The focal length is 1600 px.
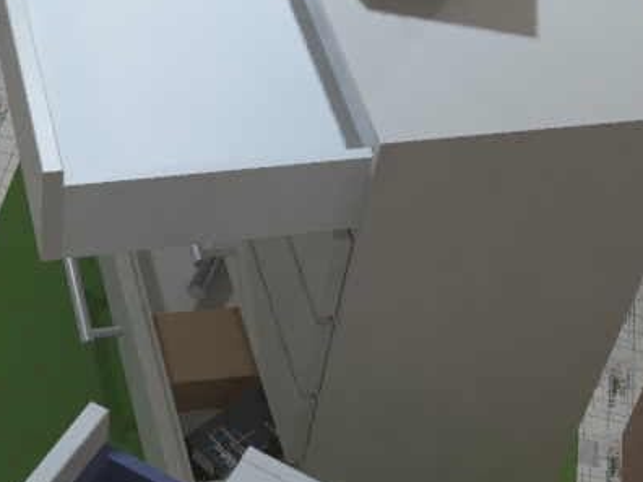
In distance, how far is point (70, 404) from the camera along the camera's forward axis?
1.287 meters

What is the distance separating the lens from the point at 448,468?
3.979ft

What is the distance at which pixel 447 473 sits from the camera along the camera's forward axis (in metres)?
1.217

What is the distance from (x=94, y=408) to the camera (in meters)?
0.899

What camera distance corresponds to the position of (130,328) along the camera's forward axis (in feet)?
4.114

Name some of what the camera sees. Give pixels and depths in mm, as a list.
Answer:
- box [207,357]: 1276 mm

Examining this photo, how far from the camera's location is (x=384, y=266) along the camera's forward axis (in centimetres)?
100.9

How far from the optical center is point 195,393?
1271mm

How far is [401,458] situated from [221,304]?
0.843 ft

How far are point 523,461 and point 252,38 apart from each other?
1.294 feet

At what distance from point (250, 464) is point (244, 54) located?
0.325 meters

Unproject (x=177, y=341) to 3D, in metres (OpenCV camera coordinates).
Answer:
(-0.115, 0.080, 1.283)

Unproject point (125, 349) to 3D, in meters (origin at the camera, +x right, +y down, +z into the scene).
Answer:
(-0.157, 0.087, 1.288)

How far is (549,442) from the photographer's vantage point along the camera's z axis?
1224mm

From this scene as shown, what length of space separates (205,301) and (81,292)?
11.6 centimetres
